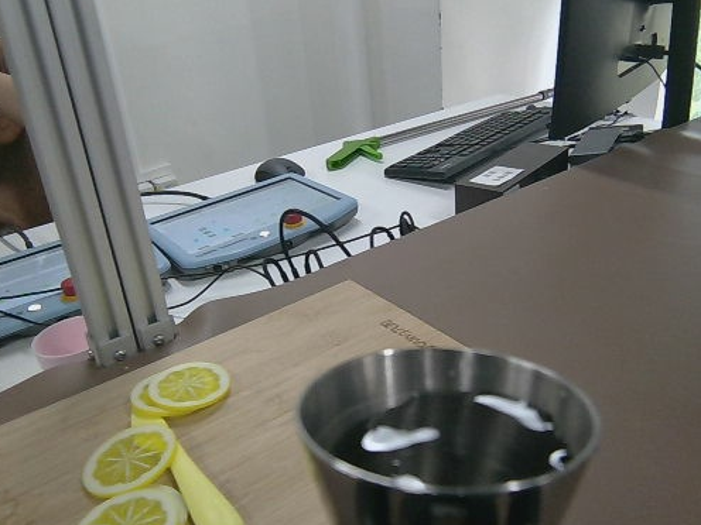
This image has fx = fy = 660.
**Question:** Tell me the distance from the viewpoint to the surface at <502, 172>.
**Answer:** 1002 millimeters

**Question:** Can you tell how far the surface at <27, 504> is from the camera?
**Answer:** 401 millimeters

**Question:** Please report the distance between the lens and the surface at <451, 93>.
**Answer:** 2423 millimeters

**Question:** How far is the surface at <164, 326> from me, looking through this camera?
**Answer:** 567 millimeters

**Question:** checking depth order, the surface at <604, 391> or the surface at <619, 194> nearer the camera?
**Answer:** the surface at <604, 391>

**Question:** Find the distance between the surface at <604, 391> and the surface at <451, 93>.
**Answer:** 2096 millimeters

